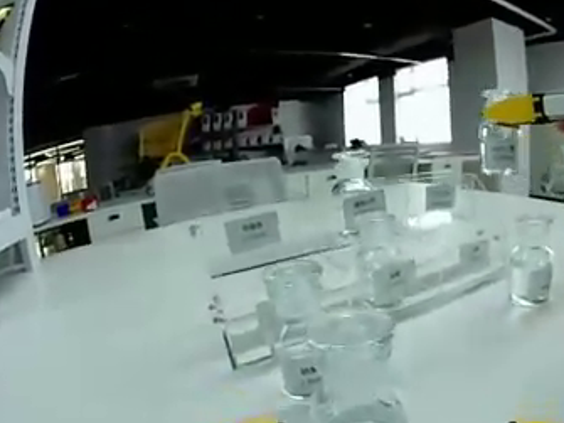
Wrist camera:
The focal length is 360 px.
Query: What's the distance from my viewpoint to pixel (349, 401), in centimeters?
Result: 13.1 cm.
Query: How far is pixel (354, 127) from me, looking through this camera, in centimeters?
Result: It's about 558.8 cm away.
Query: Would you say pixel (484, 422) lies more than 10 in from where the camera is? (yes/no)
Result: No
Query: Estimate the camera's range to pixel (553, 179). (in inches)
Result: About 92.3 in.
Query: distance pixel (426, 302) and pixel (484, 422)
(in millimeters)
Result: ~180 mm
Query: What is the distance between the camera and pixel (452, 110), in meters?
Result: Maybe 4.077 m.
